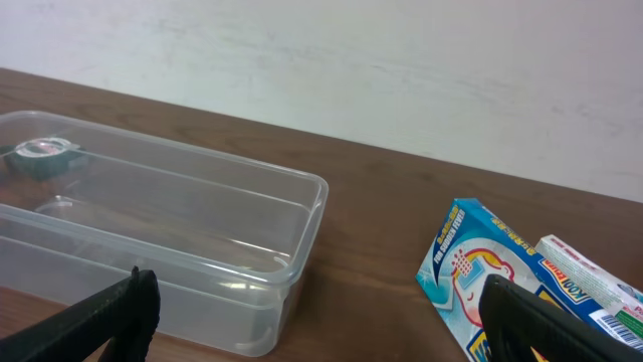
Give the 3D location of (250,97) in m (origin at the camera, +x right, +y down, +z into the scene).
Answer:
(-0.127, -0.155, 0.612)

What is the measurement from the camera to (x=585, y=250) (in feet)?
1.392

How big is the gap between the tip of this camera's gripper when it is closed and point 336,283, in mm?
232

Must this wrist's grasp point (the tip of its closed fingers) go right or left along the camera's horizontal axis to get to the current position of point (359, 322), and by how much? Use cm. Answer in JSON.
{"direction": "right", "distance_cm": 3.5}

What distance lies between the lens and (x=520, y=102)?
53.0 cm

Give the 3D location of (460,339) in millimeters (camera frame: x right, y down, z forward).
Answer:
(121, 136, 276)

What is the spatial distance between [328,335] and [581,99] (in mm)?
542

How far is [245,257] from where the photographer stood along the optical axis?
326mm

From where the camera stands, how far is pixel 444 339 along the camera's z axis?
28.0 cm

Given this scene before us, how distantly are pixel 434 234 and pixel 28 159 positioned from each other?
17.39 inches

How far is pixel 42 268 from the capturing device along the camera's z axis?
240mm

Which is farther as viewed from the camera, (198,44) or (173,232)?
(198,44)

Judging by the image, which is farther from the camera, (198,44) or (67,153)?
(198,44)

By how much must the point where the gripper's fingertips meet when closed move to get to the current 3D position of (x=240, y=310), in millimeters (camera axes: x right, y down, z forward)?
(-51, 51, 119)

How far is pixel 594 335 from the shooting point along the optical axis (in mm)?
62

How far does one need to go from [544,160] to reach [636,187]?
0.164 meters

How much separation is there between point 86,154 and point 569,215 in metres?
0.638

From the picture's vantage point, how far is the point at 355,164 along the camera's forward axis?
1.762 ft

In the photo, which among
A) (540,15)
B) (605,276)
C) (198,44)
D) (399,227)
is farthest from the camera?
(198,44)

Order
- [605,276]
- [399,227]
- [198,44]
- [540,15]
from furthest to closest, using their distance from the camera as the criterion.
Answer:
[198,44] > [540,15] > [399,227] > [605,276]

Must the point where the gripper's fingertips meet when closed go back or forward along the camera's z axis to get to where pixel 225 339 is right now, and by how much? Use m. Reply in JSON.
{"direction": "forward", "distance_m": 0.141}

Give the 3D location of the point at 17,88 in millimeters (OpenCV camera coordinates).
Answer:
(-557, -168, 598)

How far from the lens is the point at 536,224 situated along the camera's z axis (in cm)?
45.9

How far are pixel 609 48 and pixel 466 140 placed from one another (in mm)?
229

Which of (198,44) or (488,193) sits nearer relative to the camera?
(488,193)

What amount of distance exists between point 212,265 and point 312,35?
1.481 feet

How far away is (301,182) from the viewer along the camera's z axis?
287mm
